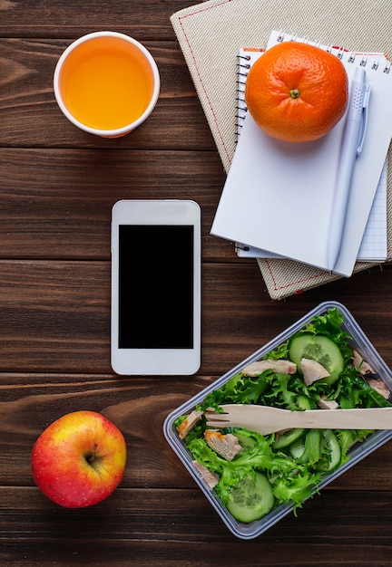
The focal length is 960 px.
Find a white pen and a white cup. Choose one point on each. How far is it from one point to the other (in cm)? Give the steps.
White pen: at (348, 161), depth ≈ 65.2 cm
White cup: at (106, 83), depth ≈ 64.8 cm
Difference in the image plane ≈ 17.2 cm
Depth difference = 65.2 - 64.8 = 0.4 cm
Distance = √(difference in the image plane² + depth difference²) = √(17.2² + 0.4²) = 17.2 cm
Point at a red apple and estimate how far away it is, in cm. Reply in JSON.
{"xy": [79, 459], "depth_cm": 65.2}
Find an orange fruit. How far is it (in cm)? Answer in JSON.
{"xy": [297, 91], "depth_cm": 61.0}
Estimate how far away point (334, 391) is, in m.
0.655
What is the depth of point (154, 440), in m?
0.691
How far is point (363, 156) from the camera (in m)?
0.659
